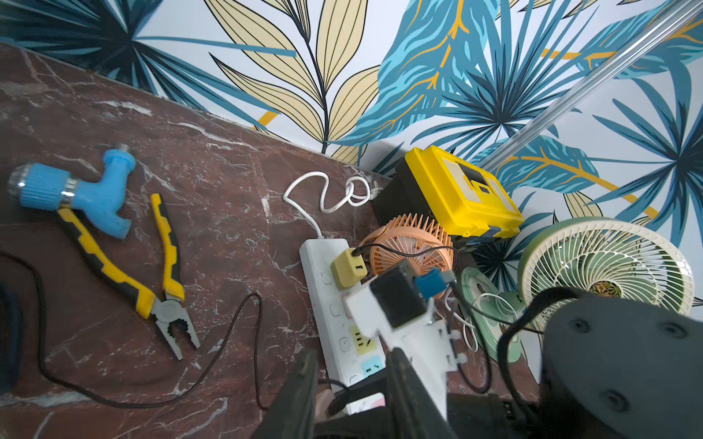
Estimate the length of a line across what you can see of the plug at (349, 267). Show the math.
Actual size ≈ 4.9 cm
Edges: (335, 278), (362, 258)
Apparent size = √((362 - 335)² + (278 - 258)²) = 34 px
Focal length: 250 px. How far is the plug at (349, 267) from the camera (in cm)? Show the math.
Depth = focal length · actual size / apparent size = 250 · 4.9 / 34 = 36.0 cm
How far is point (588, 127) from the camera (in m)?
0.64
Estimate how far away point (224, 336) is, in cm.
26.7
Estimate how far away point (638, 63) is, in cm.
58.7
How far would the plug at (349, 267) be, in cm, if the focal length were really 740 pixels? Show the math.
Depth = focal length · actual size / apparent size = 740 · 4.9 / 34 = 106.6 cm
